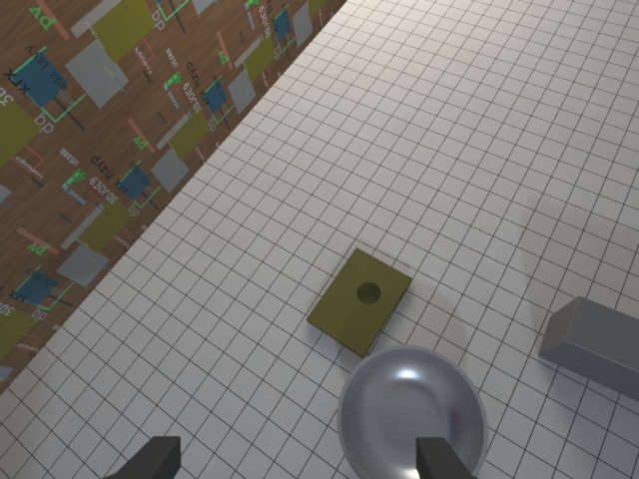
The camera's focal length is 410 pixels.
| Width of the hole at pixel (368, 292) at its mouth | 21 millimetres |
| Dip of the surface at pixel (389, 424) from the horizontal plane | 0 degrees |
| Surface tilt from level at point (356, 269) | 0 degrees |
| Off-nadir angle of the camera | 27 degrees |
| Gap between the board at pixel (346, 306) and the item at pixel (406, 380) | 15 millimetres |
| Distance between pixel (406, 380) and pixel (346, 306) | 77 millimetres |
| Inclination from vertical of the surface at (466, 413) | 35 degrees |
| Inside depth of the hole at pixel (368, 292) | 7 millimetres |
